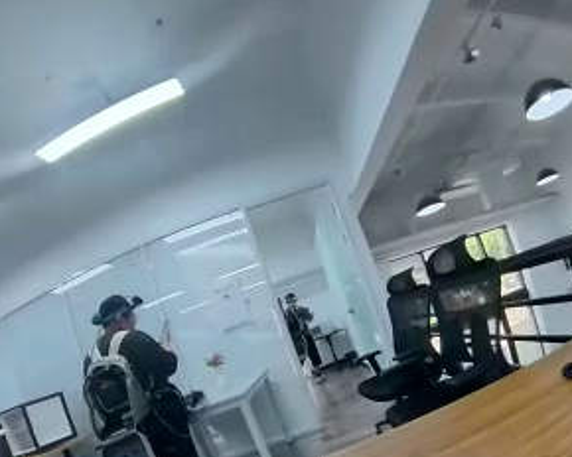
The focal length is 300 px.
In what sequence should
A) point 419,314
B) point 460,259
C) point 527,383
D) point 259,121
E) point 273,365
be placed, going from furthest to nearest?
point 259,121
point 273,365
point 419,314
point 460,259
point 527,383

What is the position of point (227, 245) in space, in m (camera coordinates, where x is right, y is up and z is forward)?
(-0.574, -0.153, 2.975)

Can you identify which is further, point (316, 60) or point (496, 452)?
point (316, 60)

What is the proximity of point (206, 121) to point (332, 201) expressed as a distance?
59.84 inches

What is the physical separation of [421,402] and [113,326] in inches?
67.82

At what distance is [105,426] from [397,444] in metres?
1.56

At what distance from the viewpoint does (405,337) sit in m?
1.96

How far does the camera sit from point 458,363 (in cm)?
126.3

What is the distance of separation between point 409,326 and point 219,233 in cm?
199.2

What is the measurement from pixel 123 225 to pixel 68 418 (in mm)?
1997

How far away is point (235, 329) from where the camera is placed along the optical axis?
2.67 meters

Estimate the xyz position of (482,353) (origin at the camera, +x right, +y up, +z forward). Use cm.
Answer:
(91.3, -52.6, 110.7)

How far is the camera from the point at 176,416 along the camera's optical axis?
1364mm

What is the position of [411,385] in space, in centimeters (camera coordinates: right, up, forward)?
(78.4, -93.7, 155.0)

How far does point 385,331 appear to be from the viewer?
8.732 feet

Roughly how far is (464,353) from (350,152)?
6.861 feet

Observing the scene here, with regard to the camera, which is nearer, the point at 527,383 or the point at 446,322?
the point at 527,383

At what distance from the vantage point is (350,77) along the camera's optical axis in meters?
2.36

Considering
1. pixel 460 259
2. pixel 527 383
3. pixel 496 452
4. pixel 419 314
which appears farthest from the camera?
pixel 419 314

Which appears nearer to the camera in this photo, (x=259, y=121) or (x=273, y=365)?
(x=273, y=365)

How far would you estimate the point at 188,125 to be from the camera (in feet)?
10.09

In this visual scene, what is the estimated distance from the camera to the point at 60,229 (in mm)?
3030

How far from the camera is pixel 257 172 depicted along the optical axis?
3156 millimetres
